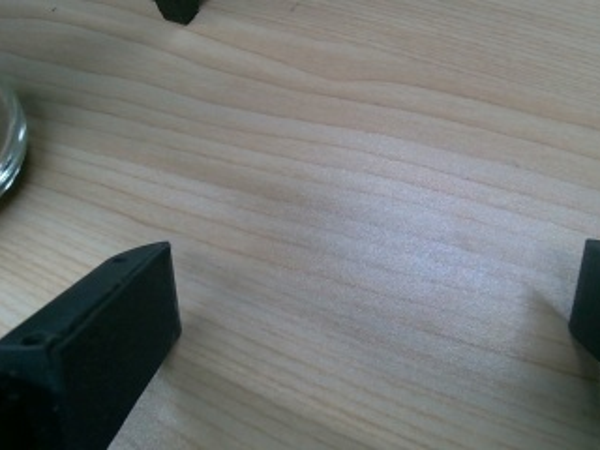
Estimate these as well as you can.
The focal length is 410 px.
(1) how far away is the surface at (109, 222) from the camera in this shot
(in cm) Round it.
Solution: About 11 centimetres.
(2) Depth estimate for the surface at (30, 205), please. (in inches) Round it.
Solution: About 5 inches.
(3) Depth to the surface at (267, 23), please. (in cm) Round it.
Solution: About 15 centimetres.
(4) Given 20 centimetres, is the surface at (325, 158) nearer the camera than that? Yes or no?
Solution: Yes.
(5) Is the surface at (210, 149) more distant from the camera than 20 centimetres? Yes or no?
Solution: No.
